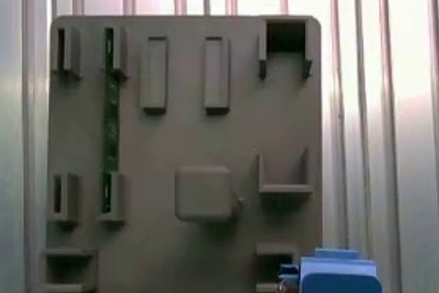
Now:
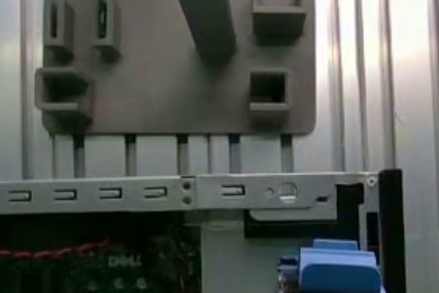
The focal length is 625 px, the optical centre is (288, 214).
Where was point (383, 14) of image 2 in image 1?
[390, 175]
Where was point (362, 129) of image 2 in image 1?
out of view
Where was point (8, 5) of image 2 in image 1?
[11, 168]
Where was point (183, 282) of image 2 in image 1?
out of view
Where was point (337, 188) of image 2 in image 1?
out of view
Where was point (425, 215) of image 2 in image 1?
out of view
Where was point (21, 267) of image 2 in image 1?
out of view
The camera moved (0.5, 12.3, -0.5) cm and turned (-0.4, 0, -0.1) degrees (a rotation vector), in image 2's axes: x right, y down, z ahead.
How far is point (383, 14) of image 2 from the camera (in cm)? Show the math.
Match in image 1: (390, 175)
Lens distortion: small
With the camera's turn undone = (390, 175) rotated by (0.4, 0, 0.1) degrees = (390, 171)
Parallax in y = 171 - 14 = 157 px
Pixels from centre = 171 - 214 = -43 px
Depth = (focal length * move down - pixels from centre * move ahead) / parallax = (625 * 12.3 - (-43) * (-0.5)) / 157 = (7687.5 - 21.5) / 157 = 7666 / 157 = 48.8 cm
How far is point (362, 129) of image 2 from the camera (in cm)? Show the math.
Match in image 1: out of view, so can't triangulate
Estimated depth: about 48.2 cm
